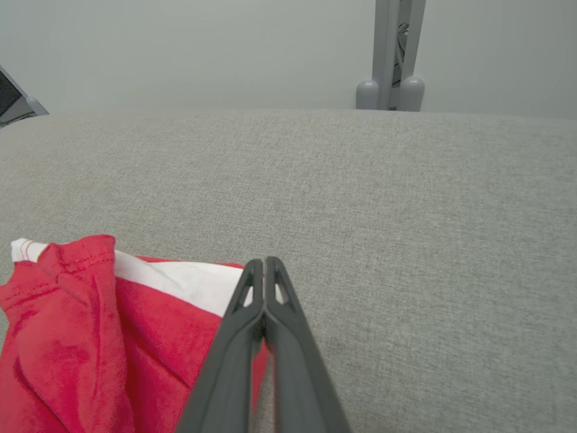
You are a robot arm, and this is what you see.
The pale wall at (x=176, y=48): less than 100 cm from camera? Answer yes or no. Yes.
The spot at (x=44, y=196): less than 20 cm from camera? Answer yes or no. No.
The spot at (x=185, y=240): less than 40 cm from camera? Answer yes or no. Yes.
The spot at (x=428, y=405): less than 30 cm from camera? Answer yes or no. Yes.
The spot at (x=70, y=239): less than 10 cm from camera? Answer yes or no. No.
The spot at (x=98, y=389): less than 20 cm from camera? Answer yes or no. Yes.
What is the true 3D distance from the pale wall at (x=176, y=48) to the spot at (x=116, y=302)? A rough figure will do. 61 cm.
Guess how far the spot at (x=430, y=159) is from the lens. A rough figure will do. 25 cm.
